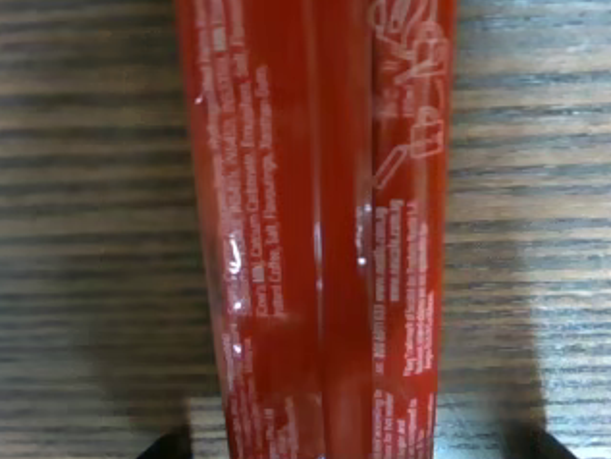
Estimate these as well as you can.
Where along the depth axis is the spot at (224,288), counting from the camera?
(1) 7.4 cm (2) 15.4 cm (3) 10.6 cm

(1) 7.4 cm

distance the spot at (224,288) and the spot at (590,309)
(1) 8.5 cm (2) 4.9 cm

(2) 4.9 cm

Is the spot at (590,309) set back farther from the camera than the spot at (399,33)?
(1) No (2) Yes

(2) Yes

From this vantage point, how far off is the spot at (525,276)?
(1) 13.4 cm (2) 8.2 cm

(2) 8.2 cm

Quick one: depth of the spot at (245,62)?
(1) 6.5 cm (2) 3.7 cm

(1) 6.5 cm

